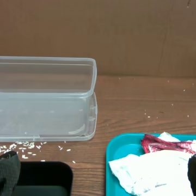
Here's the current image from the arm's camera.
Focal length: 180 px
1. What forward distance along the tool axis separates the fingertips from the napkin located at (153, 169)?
11.5 cm.
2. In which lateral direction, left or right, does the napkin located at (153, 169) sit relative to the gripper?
Right.
